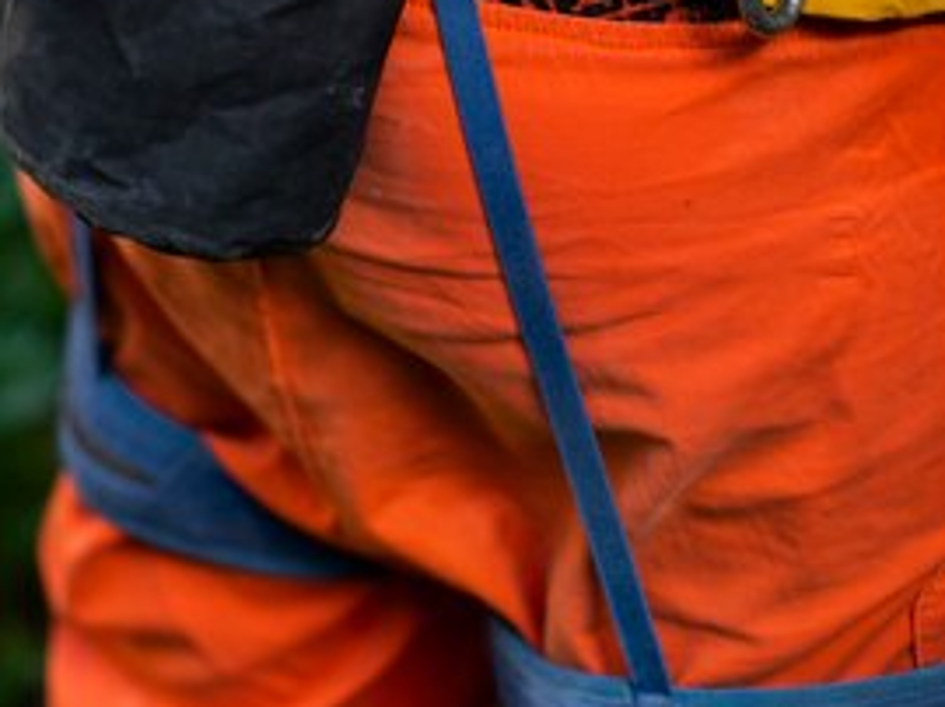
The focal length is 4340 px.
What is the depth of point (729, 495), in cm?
131.3
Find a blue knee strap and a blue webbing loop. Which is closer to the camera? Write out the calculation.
Blue knee strap: at (166, 463), depth ≈ 155.5 cm
Blue webbing loop: at (537, 299), depth ≈ 129.6 cm
Compare the depths: 129.6 < 155.5
Closer to the camera: blue webbing loop
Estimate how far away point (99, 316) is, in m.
1.579
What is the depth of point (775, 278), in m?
1.296
